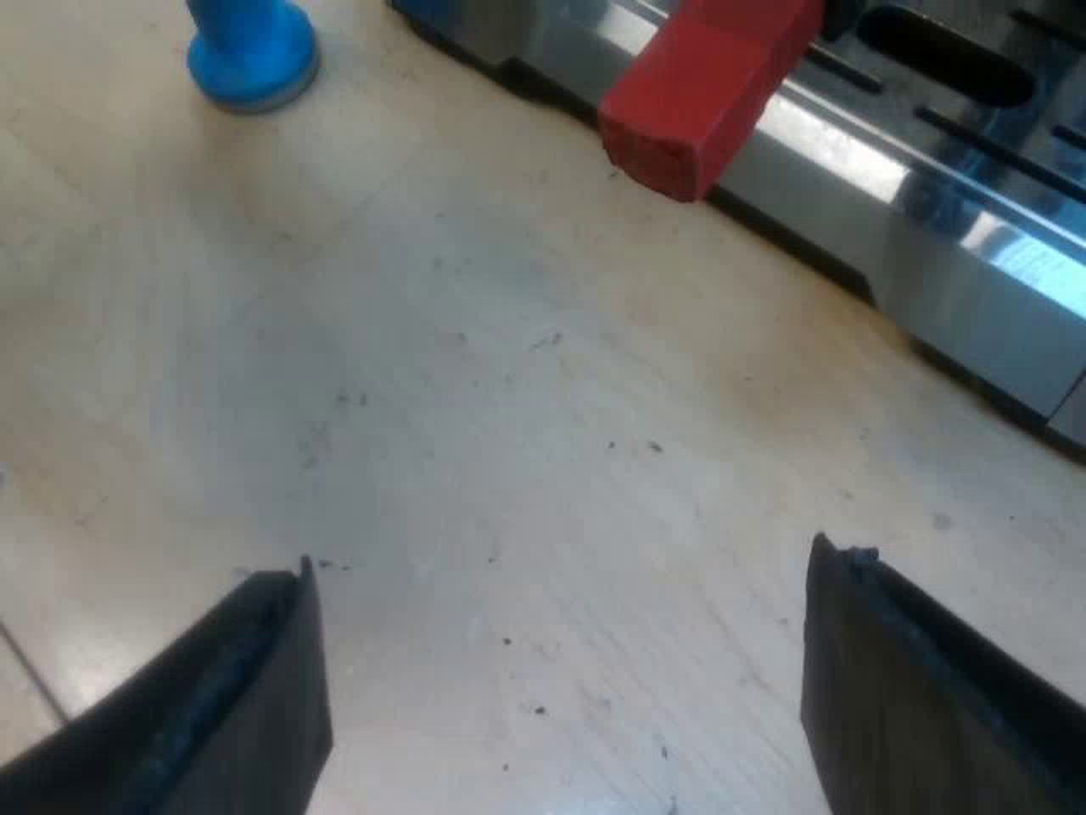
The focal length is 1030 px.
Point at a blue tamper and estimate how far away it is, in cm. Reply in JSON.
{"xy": [251, 51], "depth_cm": 39.5}
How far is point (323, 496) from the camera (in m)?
0.33
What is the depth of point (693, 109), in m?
0.18
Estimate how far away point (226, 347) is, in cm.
35.8
